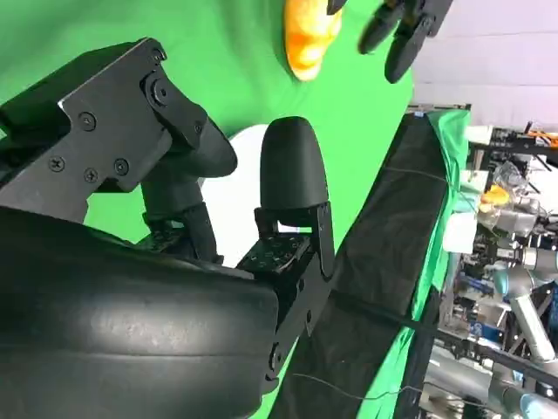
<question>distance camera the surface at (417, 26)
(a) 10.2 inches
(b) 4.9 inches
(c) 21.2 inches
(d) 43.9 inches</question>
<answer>(a)</answer>
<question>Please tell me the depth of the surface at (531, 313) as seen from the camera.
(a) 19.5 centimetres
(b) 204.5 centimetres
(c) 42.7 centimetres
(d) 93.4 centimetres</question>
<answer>(d)</answer>
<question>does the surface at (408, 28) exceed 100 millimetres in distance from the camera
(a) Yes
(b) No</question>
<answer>(a)</answer>
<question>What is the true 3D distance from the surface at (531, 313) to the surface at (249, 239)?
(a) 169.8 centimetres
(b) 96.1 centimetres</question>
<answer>(b)</answer>
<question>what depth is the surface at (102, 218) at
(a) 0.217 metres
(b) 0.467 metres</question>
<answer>(a)</answer>
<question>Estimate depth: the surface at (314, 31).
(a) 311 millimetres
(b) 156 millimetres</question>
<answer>(a)</answer>
